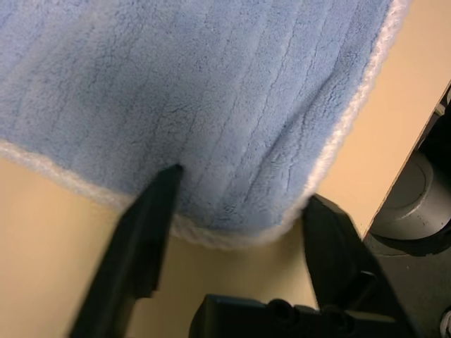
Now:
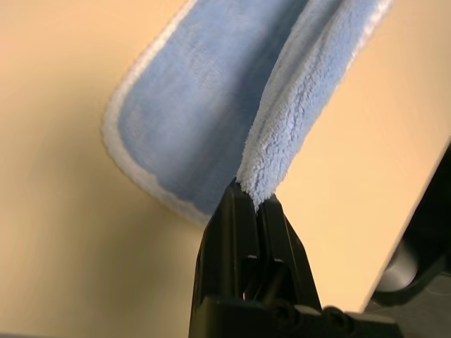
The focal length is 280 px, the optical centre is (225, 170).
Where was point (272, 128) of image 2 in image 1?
moved
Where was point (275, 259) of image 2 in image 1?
on the gripper
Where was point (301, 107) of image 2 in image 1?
moved
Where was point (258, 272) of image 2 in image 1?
on the gripper
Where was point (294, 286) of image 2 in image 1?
on the gripper
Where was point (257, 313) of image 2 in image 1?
on the gripper
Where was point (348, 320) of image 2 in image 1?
on the gripper
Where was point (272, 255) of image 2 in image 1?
on the gripper
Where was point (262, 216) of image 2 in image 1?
on the gripper
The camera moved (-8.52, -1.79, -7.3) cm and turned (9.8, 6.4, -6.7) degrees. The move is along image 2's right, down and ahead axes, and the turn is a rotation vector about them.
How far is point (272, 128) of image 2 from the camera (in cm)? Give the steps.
Same point in image 1: it moved, so can't triangulate
Estimated depth ~ 10.9 cm
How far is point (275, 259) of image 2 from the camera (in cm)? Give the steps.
Same point in image 1: it moves with the camera, so can't triangulate
Estimated depth ~ 8.0 cm
